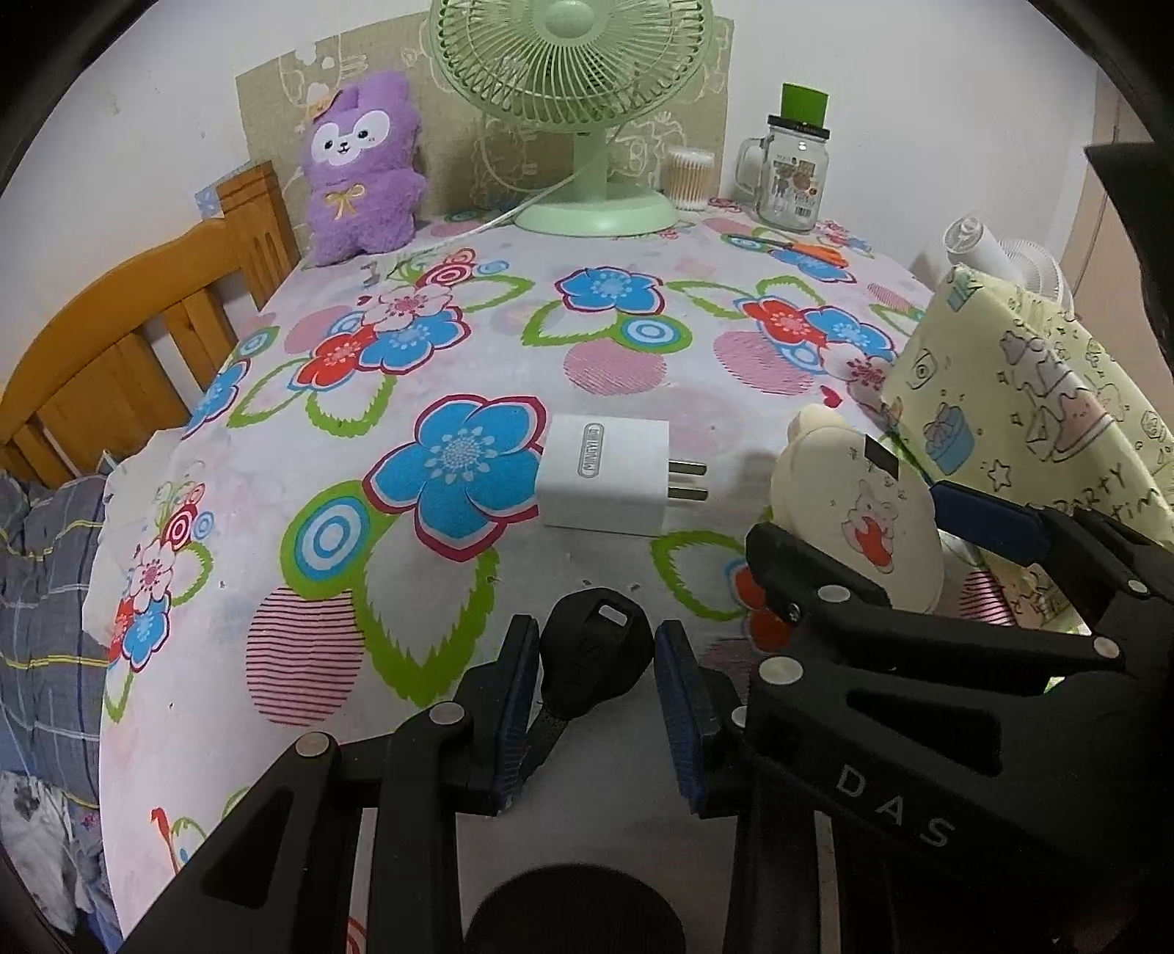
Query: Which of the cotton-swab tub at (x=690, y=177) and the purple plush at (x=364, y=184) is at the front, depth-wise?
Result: purple plush
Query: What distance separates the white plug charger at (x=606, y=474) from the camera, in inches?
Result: 6.0
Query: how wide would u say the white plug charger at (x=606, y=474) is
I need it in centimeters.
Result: 4.4
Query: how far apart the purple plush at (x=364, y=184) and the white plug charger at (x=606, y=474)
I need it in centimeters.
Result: 41.3
